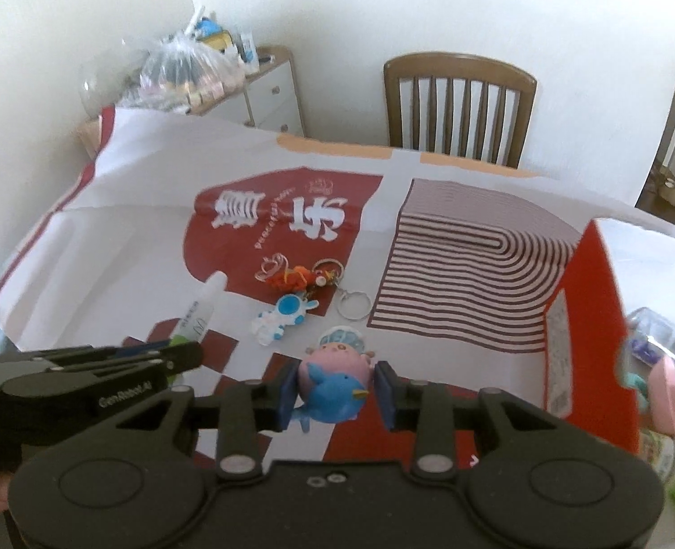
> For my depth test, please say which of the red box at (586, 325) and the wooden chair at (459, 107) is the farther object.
The wooden chair
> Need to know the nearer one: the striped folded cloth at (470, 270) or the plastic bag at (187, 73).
The striped folded cloth
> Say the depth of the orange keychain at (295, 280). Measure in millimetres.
282 mm
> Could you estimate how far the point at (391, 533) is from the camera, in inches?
1.5 in
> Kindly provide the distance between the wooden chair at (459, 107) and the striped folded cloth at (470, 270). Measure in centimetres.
84.5 cm
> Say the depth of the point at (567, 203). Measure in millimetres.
339 mm
